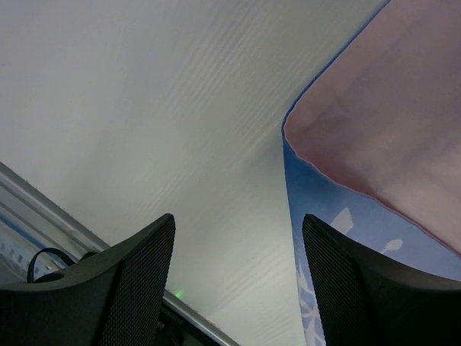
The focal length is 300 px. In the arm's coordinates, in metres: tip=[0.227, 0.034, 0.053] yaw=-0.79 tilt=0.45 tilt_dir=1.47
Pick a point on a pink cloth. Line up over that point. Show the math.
Pink cloth: at (392, 122)
Spot straight below the gripper: (259, 179)
Offset right in the image ≈ 0.066 m
Offset up in the image ≈ 0.045 m
Image right, in the arm's axes = (cos(yaw), sin(yaw)) = (cos(-0.79), sin(-0.79)) = (0.704, -0.710)
Image up, in the arm's axes = (-sin(yaw), cos(yaw)) = (0.710, 0.704)
Move = offset right * image right + offset up * image up = 0.066 * (0.704, -0.710) + 0.045 * (0.710, 0.704) = (0.078, -0.015) m
New position = tip + move = (0.227, 0.034) + (0.078, -0.015) = (0.305, 0.019) m
Length of the move = sqrt(0.078^2 + (-0.015)^2) = 0.079 m
Lined up already (within 0.02 m)? 0.079 >= 0.02, so no
